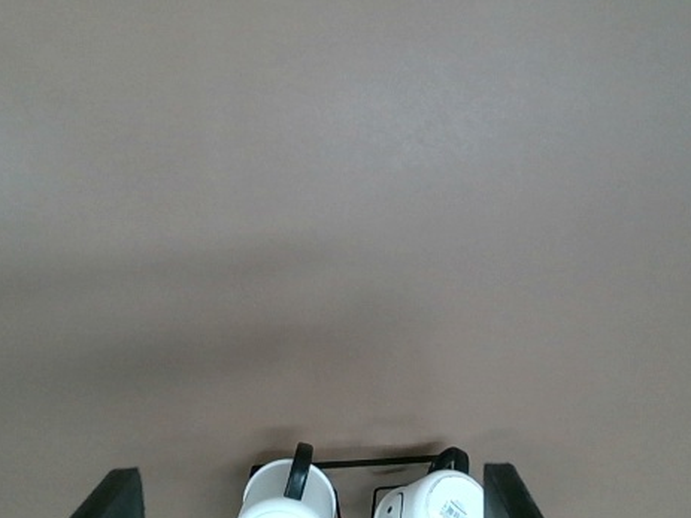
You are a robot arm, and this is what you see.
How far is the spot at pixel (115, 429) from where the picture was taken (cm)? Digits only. 63.4
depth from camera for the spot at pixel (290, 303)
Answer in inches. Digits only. 24.2
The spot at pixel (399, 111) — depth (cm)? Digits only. 58.7
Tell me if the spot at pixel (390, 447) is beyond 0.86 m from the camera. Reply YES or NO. NO
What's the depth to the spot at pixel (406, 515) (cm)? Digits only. 51.8
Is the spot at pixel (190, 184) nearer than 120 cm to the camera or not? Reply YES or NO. YES
